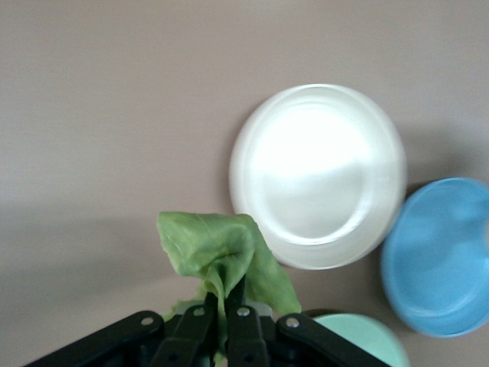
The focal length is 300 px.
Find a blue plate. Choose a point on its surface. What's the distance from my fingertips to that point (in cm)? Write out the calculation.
Where the fingertips would meet: pixel (228, 298), depth ≈ 16.4 cm
Blue plate: pixel (435, 254), depth ≈ 36.8 cm
Forward = object depth - fingertip depth = 36.8 - 16.4 = 20.4 cm
Right of the fingertips ≈ 24.7 cm
Down from the fingertips ≈ 2.2 cm
Straight-line distance = √(forward² + right² + down²) = √(20.4² + 24.7² + 2.2²) = 32.1 cm
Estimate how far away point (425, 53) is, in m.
0.37
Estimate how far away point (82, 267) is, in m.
0.28
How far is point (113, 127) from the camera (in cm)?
28.5
